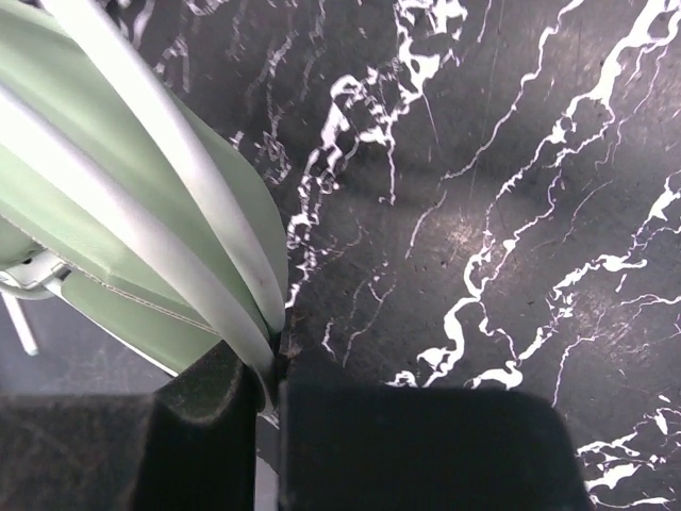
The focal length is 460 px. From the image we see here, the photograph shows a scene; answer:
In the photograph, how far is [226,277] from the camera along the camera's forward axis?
0.111 metres

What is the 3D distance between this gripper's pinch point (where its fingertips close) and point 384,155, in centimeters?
19.8

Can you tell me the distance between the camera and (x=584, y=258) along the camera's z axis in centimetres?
28.6

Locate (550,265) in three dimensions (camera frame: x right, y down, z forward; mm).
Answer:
(128, 6, 294)

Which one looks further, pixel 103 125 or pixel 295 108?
pixel 295 108

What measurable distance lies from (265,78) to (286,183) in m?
0.079

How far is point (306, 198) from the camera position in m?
0.350

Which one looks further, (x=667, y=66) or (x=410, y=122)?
(x=410, y=122)

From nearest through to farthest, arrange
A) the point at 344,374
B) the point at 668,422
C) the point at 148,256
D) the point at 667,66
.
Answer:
1. the point at 148,256
2. the point at 667,66
3. the point at 668,422
4. the point at 344,374

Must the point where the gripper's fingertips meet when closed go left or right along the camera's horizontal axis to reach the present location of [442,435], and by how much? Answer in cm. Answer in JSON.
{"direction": "right", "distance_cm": 2.9}

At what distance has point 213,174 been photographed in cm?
10.9

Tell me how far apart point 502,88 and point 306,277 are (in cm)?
18.9

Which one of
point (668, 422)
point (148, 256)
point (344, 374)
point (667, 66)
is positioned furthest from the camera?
point (344, 374)

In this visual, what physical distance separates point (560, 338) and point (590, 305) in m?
0.028

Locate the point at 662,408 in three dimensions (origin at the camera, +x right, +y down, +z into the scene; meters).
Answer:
(0.191, 0.091, 0.290)

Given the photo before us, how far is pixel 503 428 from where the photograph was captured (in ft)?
0.109

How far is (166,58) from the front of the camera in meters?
0.369

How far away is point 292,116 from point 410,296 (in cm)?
15.7

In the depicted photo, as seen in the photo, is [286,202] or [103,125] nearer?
[103,125]

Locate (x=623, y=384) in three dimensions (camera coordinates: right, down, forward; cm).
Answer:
(17.1, 7.9, 29.5)

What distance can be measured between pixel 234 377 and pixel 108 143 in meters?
0.061

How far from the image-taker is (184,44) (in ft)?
1.178

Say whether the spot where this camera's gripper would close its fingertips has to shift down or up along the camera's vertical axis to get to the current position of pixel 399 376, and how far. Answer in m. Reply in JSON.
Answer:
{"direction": "down", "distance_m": 0.073}

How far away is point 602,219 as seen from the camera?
27.7 cm

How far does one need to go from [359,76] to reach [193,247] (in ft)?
0.789

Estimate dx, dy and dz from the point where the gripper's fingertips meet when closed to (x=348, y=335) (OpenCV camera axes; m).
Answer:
(0.027, 0.044, 0.218)

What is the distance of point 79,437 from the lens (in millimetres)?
30
